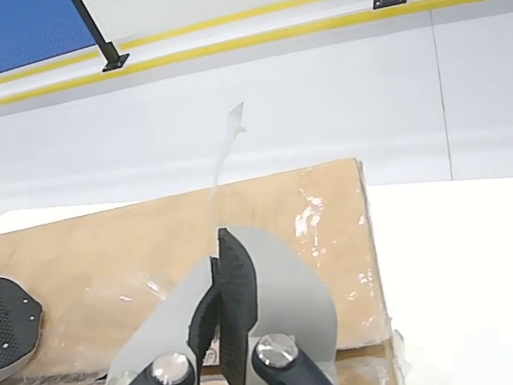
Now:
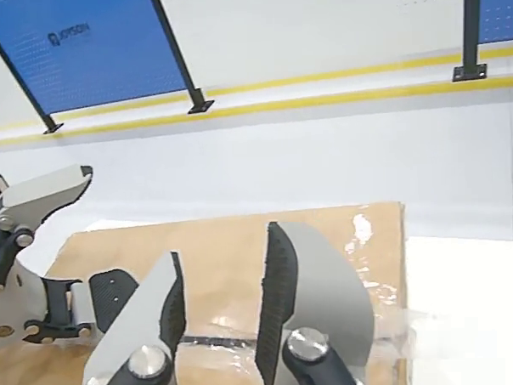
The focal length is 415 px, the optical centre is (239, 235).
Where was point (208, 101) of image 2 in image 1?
[122, 55]
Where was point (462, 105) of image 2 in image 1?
[385, 34]
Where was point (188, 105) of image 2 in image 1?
[101, 62]
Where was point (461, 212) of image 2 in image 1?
[395, 143]
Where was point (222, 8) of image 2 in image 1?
out of view
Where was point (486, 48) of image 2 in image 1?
out of view
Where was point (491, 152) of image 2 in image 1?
[418, 79]
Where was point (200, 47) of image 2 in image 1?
out of view
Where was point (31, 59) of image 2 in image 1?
out of view
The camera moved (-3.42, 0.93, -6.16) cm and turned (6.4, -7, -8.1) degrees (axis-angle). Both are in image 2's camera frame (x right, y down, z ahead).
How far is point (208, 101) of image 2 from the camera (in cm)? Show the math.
Same point in image 1: (122, 55)
Lens distortion: too large to triangulate
Depth ≈ 241.7 cm
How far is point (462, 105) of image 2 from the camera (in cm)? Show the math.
Same point in image 1: (385, 34)
Lens distortion: too large to triangulate
Depth ≈ 169.3 cm
